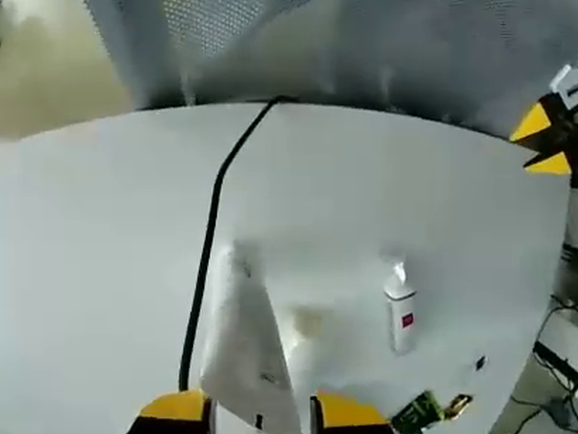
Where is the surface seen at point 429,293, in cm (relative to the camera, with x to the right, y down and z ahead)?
(16.9, 8.6, 31.9)

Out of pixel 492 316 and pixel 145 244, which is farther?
pixel 492 316

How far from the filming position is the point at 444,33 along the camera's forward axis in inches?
7.85

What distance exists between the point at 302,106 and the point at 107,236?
21.0 centimetres

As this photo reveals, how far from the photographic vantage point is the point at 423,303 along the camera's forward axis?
0.32 m

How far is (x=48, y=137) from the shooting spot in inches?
8.06

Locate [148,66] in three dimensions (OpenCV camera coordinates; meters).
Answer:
(-0.101, -0.118, 0.187)

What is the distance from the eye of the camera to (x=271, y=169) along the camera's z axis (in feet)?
0.84

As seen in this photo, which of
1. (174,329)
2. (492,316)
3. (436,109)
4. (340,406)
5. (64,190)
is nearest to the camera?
(340,406)

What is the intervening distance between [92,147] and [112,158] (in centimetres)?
2.4

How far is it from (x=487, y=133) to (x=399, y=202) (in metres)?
0.18

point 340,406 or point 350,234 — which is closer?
point 340,406

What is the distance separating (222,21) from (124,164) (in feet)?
0.47

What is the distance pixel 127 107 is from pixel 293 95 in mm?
150

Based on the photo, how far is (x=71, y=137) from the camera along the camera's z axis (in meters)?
0.21

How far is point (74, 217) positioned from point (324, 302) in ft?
0.85

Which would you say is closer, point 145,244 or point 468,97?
point 145,244

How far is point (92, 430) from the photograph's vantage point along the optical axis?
0.870ft

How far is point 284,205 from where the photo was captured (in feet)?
0.87

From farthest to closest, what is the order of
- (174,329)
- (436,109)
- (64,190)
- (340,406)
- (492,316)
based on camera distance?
(492,316)
(436,109)
(174,329)
(64,190)
(340,406)

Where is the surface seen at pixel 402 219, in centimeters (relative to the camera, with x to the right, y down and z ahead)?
(11.7, 0.0, 29.2)

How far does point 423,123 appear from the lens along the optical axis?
27.9cm

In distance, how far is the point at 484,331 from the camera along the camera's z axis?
36.3 centimetres
